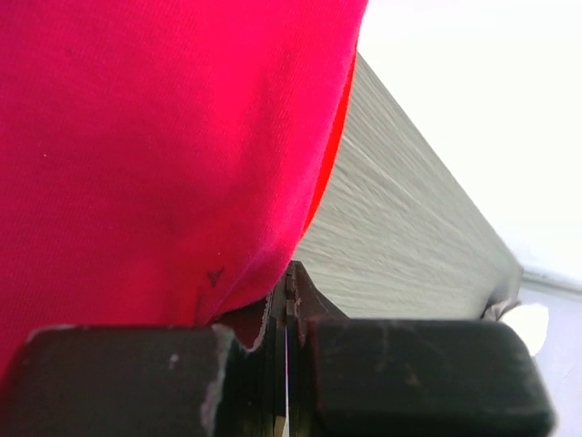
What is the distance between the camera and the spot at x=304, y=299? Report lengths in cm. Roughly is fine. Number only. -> 10
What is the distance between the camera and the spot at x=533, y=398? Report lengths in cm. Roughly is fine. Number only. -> 3
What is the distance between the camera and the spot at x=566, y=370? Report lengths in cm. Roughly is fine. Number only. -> 68
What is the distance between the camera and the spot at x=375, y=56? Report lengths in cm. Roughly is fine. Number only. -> 18
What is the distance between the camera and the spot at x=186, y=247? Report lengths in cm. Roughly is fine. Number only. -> 10
